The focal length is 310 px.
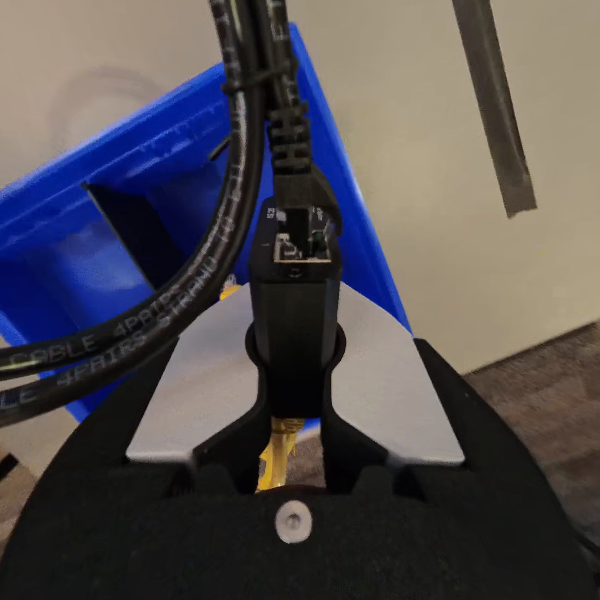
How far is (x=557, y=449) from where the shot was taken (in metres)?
1.225

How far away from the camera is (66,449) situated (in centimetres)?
6.1

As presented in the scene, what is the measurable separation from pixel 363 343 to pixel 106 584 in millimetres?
72

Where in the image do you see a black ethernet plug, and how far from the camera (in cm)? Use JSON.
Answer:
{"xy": [289, 154], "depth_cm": 5.9}

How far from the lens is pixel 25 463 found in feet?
1.159

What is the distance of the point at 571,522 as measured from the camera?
4.451 ft

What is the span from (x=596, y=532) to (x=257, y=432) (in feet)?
7.015

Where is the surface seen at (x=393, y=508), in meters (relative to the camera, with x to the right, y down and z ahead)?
(0.015, 0.034, 0.050)

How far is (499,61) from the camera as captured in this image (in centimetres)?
23.5

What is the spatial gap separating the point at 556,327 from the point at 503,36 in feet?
0.832

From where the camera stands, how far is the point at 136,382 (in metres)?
0.076

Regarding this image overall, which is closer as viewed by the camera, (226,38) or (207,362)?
(226,38)

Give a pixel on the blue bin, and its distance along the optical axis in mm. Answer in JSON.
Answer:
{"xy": [68, 258], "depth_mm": 275}

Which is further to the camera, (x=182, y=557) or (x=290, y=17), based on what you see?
(x=290, y=17)

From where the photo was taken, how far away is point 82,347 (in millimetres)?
61

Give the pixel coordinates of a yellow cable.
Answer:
(279, 454)

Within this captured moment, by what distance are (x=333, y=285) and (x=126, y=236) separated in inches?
7.24

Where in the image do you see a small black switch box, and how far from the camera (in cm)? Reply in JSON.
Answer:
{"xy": [294, 322], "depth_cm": 7.1}

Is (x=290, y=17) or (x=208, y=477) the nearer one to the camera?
(x=208, y=477)

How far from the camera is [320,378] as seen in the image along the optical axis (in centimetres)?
8.1

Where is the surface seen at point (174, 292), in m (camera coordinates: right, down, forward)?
(-0.025, -0.001, 0.060)
